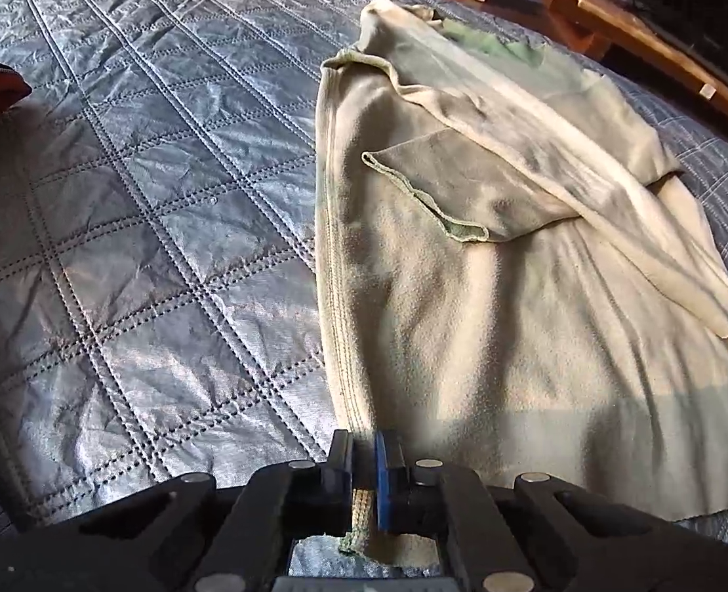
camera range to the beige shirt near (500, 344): 19.9 cm
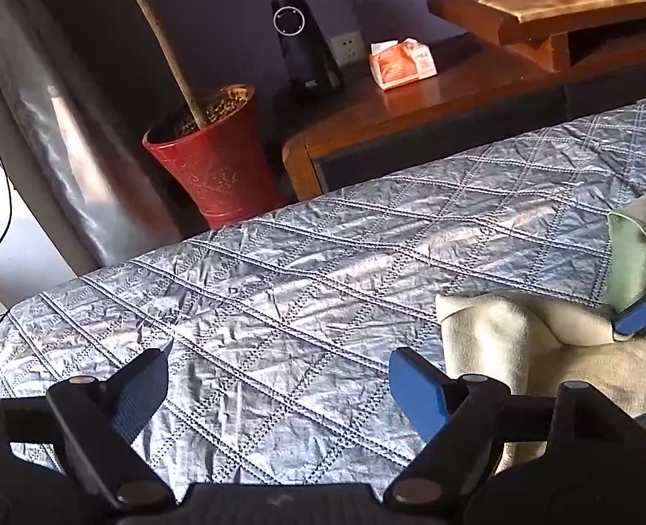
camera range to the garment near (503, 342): 22.5 cm
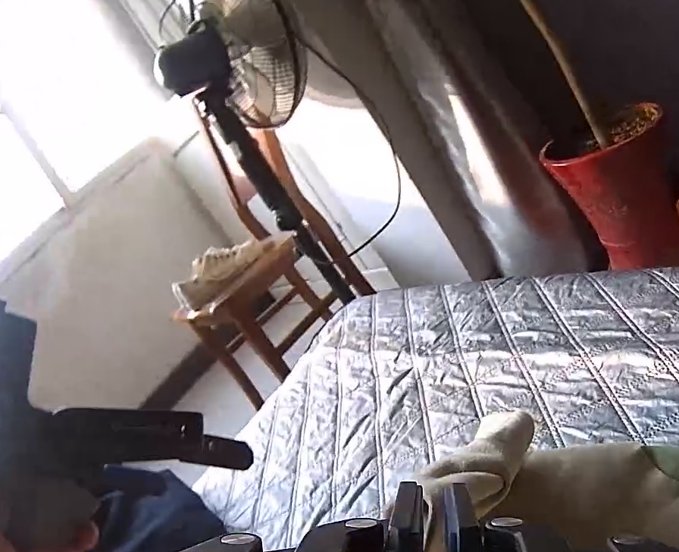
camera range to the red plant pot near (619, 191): 85.6 cm
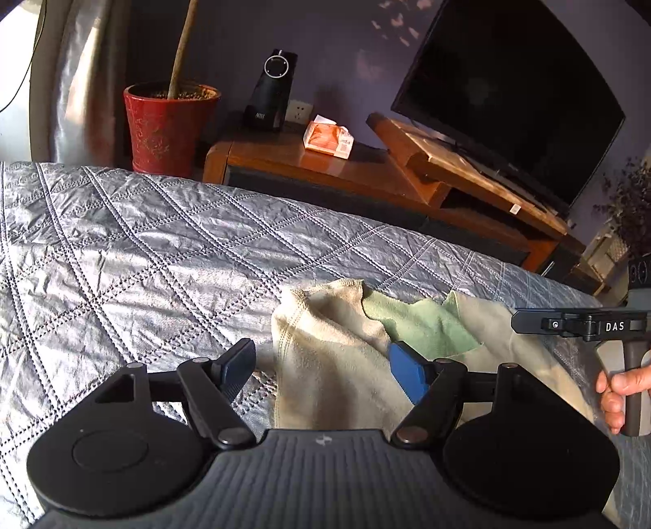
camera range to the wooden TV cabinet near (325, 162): 75.0 cm
